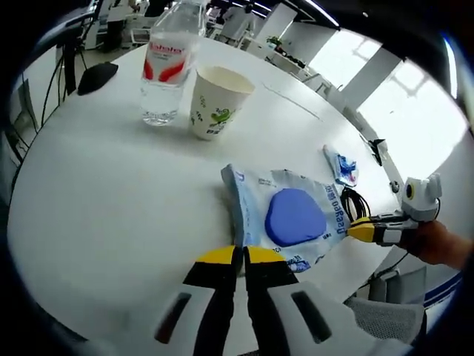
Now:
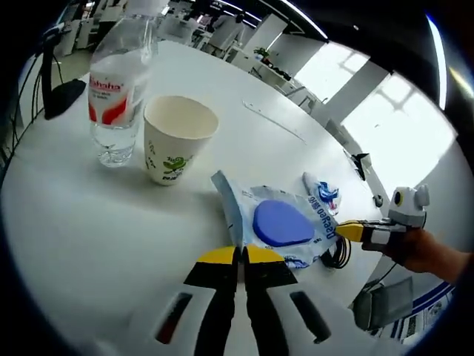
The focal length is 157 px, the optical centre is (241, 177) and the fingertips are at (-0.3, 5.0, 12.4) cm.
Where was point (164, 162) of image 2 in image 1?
[212, 114]
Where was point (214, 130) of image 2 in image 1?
[252, 90]
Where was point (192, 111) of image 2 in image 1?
[233, 78]
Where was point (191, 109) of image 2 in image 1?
[232, 77]
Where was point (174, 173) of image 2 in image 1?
[218, 126]
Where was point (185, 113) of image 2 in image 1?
[226, 80]
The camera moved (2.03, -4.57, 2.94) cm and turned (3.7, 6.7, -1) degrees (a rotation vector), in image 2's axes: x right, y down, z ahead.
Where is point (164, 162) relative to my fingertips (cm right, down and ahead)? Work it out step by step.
In image 1: (212, 114)
Lens distortion: too large to triangulate
Estimated depth ≈ 13.0 cm
Right of the camera ≈ -7.0 cm
Down from the camera ≈ -1.3 cm
From the fingertips = (right, down, depth) − fingertips = (-7.0, -1.3, 13.0) − (-0.3, 5.0, 12.4) = (-6.7, -6.3, 0.6) cm
Between the fingers? no
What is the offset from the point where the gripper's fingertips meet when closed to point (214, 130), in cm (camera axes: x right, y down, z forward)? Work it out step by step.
In image 1: (252, 90)
Lens distortion: too large to triangulate
Estimated depth ≈ 13.8 cm
Right of the camera ≈ -2.5 cm
Down from the camera ≈ -4.3 cm
From the fingertips = (right, down, depth) − fingertips = (-2.5, -4.3, 13.8) − (-0.3, 5.0, 12.4) = (-2.2, -9.3, 1.4) cm
Between the fingers? no
